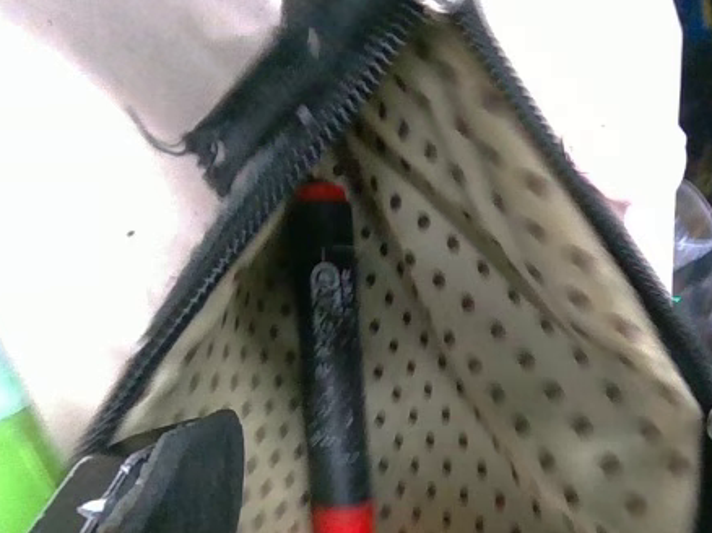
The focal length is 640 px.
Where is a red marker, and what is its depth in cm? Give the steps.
Position in the image: (332, 397)
Edges: (302, 401), (362, 397)
Span in the image = √((362 - 302)² + (401 - 397)²) = 60 px
Real span ≈ 1.6 cm
Depth = focal length · real span / span in the image = 640 · 1.6 / 60 = 17.1 cm
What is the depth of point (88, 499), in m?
0.066
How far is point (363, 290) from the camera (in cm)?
17.5
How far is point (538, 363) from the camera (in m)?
0.127
